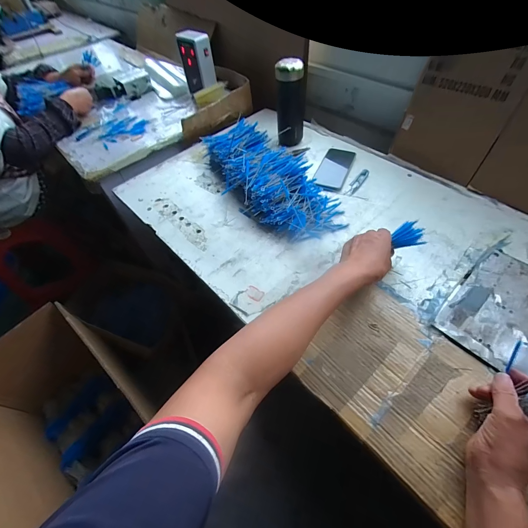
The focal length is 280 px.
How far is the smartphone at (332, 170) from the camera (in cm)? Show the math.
Edges: (343, 150), (325, 189)
Real size parallel to the image plane ≈ 11.4 cm
Size in pixels = √((343 − 325)² + (189 − 150)²) = 43 px
Distance = focal length × real size / size in pixels = 280 × 11.4 / 43 = 74.2 cm
